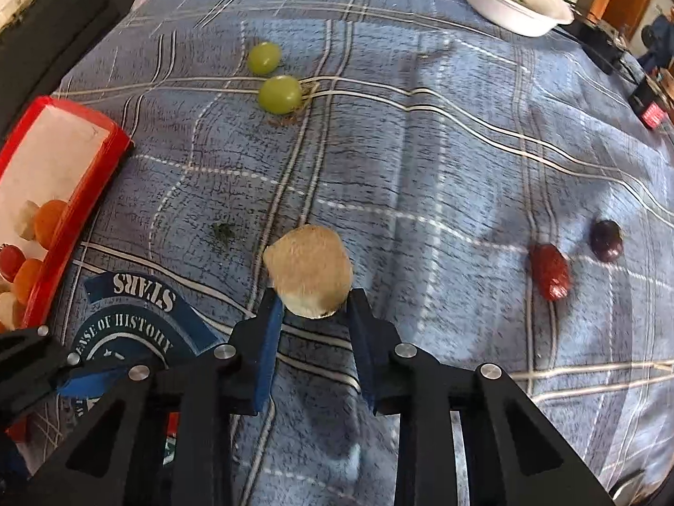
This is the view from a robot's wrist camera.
From this camera angle, which side of the red date should you search to find the tan sugarcane chunk: left or right?
Answer:
left
Would pushing the tan sugarcane chunk to the right, as seen from the camera, move it toward the red date?
Answer:
yes
